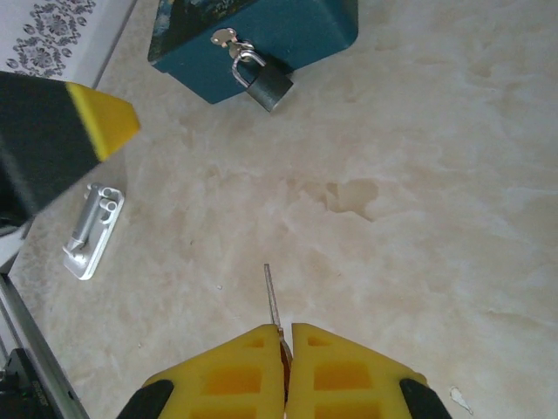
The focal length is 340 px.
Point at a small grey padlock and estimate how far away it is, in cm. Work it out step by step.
Pixel: (270, 85)
Edge pixels: (235, 57), (282, 98)
Size in pixels = √((282 - 235)² + (98 - 57)²) = 62 px
True size ≈ 5.0 cm
Distance = focal length · true size / size in pixels = 340 · 5.0 / 62 = 27.4 cm
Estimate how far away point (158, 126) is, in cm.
40.9
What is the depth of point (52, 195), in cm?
14.1
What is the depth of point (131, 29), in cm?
54.9
